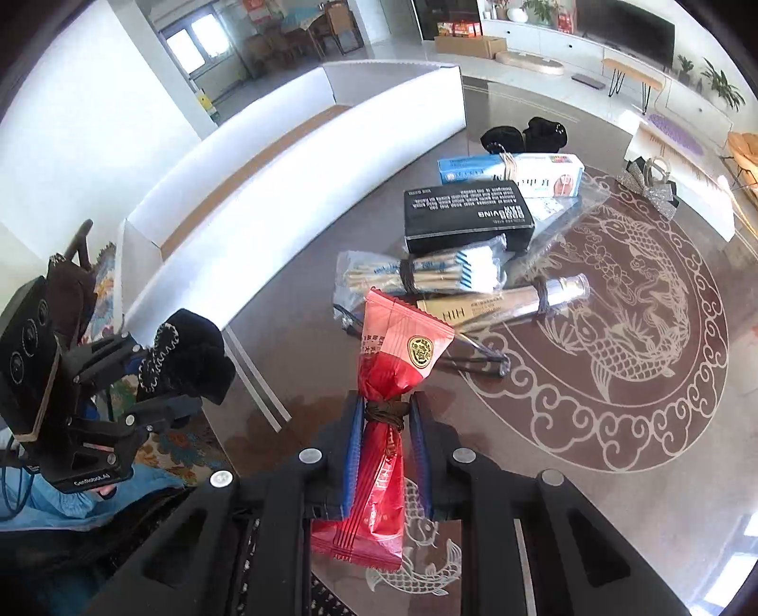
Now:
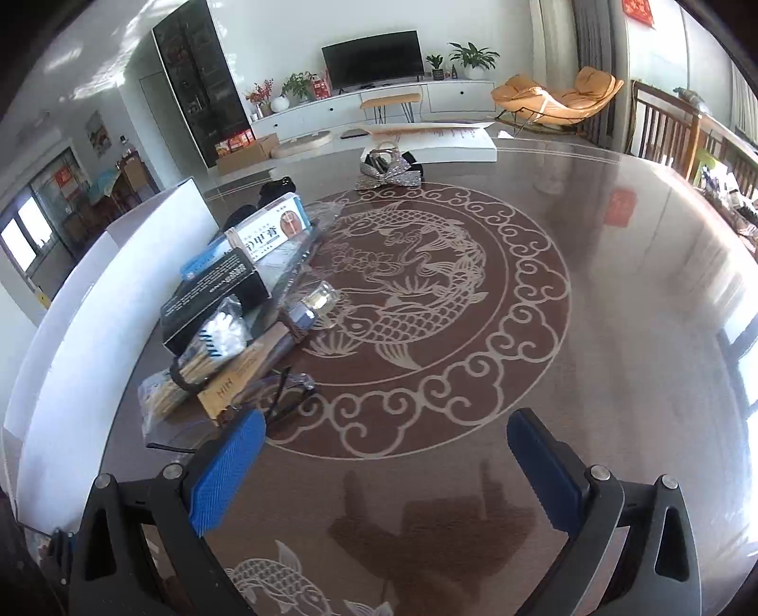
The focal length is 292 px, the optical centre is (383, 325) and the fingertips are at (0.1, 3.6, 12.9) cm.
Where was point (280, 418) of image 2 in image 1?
[492, 371]
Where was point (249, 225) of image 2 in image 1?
[528, 164]
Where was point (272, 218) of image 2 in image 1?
[552, 171]
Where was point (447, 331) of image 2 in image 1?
[639, 385]
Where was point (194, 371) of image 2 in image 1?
[430, 282]
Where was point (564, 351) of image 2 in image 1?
[682, 459]
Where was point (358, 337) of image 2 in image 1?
[583, 343]
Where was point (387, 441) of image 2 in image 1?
[559, 443]
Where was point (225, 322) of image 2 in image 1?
[486, 257]
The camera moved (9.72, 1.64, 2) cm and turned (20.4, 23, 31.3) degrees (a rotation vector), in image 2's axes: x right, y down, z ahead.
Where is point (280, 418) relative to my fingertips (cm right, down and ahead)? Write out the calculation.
Same point in image 1: (492, 371)
Lens distortion: too large to triangulate
Estimated depth ~ 18.3 cm
Right of the camera ~ -7.0 cm
Down from the camera ~ 6.3 cm
Offset = (right, down, depth) - fingertips = (-7.0, 6.3, 18.3) - (0.1, 3.6, 12.9) = (-7.1, 2.7, 5.4) cm
Would the fingertips close on that exact spot? no
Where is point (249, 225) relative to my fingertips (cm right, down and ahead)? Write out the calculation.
Same point in image 1: (528, 164)
Lens distortion: too large to triangulate
Estimated depth ~ 25.2 cm
Right of the camera ~ -13.1 cm
Down from the camera ~ -9.8 cm
Offset = (right, down, depth) - fingertips = (-13.1, -9.8, 25.2) - (0.1, 3.6, 12.9) = (-13.2, -13.4, 12.3) cm
Would the fingertips close on that exact spot? no
